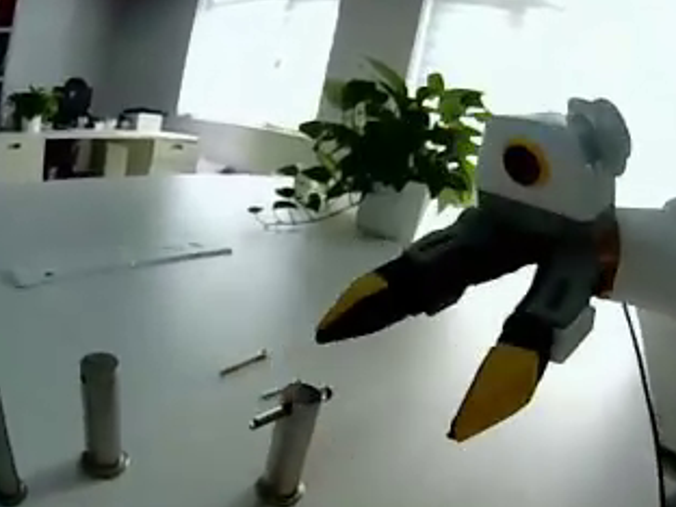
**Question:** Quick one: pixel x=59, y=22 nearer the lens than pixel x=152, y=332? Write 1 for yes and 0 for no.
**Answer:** 0

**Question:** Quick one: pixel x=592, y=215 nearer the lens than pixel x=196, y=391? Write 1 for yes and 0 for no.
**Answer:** 1

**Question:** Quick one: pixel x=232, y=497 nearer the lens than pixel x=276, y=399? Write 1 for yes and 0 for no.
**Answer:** 1

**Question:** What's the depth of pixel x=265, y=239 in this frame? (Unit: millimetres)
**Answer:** 704 mm

